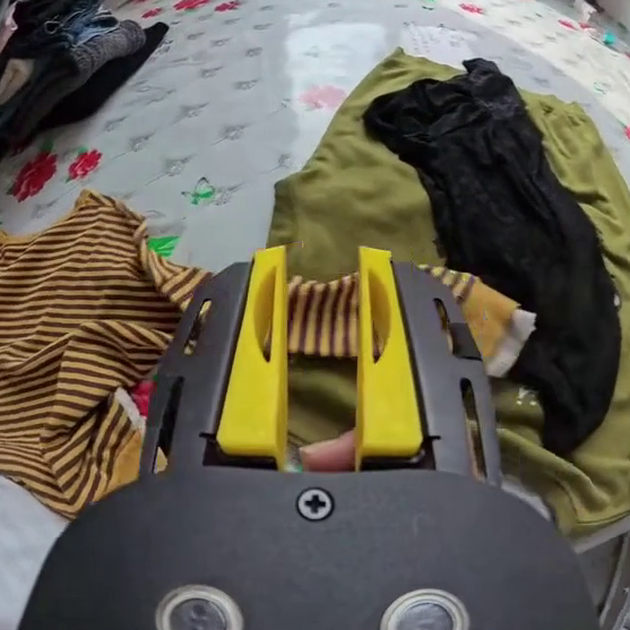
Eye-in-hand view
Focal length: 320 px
[request] Let me know the depth of the surface at (128,132). (Unit: cm)
[reply] 53.9
[request] Distance from camera to the surface at (379,77) minus distance to the surface at (319,249): what is it? (Unit: cm)
[reply] 12.0
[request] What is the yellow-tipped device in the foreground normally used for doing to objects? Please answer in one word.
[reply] Gripping
[request] Estimate the distance between the camera and the green garment near (359,203). (Unit: cm)
[reply] 42.4
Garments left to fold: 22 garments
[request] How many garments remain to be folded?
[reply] 22 garments
[request] Answer this for the image: the point near (394,33) closer to the camera than the black garment near (506,214)?
[reply] No.
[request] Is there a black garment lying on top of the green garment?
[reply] Yes, there is.
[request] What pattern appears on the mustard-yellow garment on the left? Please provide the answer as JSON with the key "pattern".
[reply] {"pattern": "stripes"}
